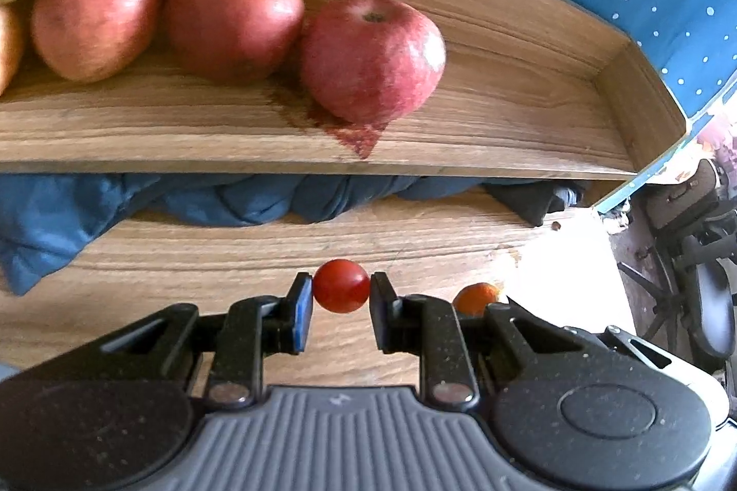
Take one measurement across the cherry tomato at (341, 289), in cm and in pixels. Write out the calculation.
Physical size ~ 2.0 cm
Edges: (341, 259), (341, 313)
Size in the image = 313 - 259 = 54 px
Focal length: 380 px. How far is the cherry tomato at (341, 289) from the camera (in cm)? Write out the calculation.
Depth = focal length * physical size / size in the image = 380 * 2.0 / 54 = 14.1 cm
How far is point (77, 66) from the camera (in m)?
0.131
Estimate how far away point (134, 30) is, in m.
0.137
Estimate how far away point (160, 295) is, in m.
0.184
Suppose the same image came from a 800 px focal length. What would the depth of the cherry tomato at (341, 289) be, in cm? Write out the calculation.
Depth = focal length * physical size / size in the image = 800 * 2.0 / 54 = 29.6 cm
